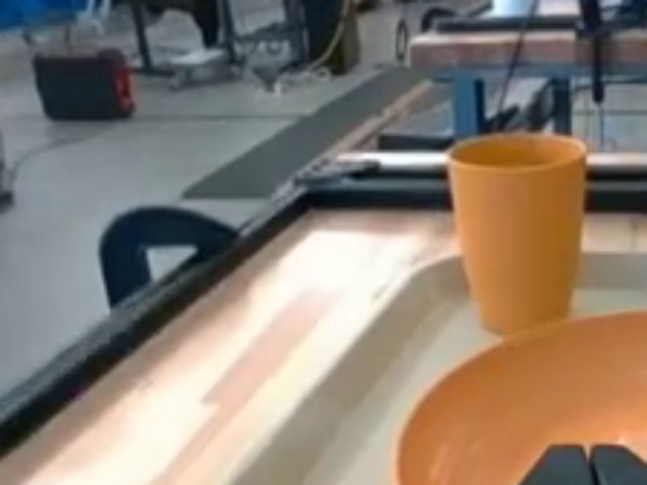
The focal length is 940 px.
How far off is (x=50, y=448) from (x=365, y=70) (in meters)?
5.348

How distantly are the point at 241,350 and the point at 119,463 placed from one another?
121mm

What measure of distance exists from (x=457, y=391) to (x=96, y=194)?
382.0cm

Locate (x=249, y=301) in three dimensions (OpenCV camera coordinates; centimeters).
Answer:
(-4.6, 4.0, 63.8)

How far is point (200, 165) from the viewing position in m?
4.351

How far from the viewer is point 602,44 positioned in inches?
62.84

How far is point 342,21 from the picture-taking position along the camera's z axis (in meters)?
5.569

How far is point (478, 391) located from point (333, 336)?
0.163 meters

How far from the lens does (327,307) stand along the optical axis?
0.615 meters

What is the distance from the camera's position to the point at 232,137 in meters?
4.790

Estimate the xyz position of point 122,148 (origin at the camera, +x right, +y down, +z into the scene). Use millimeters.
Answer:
(-927, -434, 4795)

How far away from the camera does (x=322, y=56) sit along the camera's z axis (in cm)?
566.8

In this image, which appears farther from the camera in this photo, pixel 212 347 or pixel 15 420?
pixel 212 347

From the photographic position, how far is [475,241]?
1.698 ft

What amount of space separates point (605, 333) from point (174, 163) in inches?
161.45

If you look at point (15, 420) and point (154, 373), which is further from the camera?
point (154, 373)

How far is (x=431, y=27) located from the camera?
1837mm

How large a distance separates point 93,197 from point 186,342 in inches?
142.61

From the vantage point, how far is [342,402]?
18.47 inches

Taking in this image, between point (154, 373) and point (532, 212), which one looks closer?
point (532, 212)

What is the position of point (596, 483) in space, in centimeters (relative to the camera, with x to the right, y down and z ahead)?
(2.7, 2.4, 8.8)
